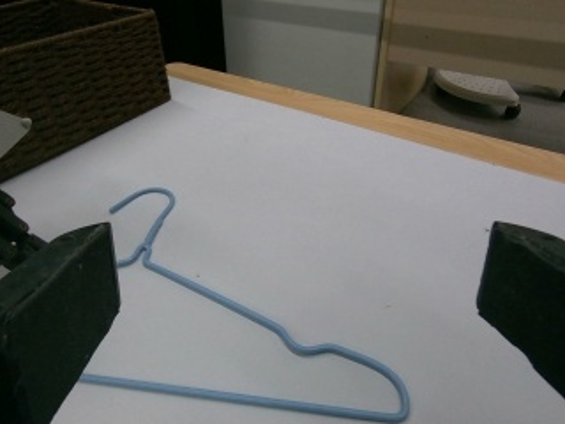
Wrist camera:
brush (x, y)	brush not visible
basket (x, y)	64,53
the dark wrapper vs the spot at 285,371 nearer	dark wrapper not visible
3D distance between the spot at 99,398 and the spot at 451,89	1.855 m
